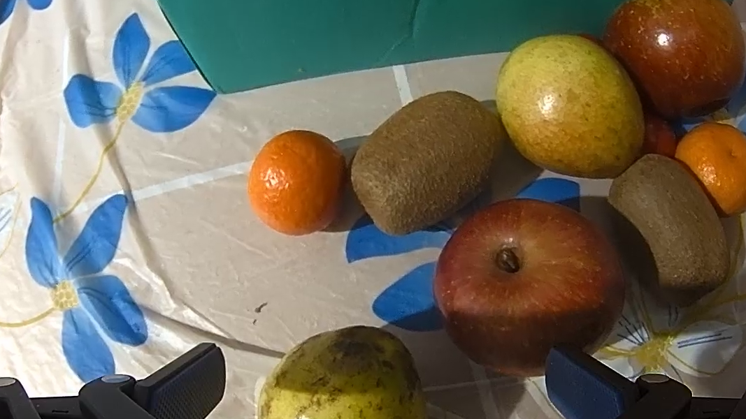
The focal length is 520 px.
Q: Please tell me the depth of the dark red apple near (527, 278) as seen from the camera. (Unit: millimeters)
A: Estimated at 165 millimeters.
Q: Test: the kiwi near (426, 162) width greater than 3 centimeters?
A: Yes.
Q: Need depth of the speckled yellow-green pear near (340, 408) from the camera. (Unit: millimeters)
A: The speckled yellow-green pear near (340, 408) sits about 152 millimeters away.
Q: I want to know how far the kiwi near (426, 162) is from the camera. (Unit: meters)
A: About 0.197 meters from the camera.
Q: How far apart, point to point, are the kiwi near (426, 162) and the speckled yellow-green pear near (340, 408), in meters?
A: Straight line: 0.096 meters.
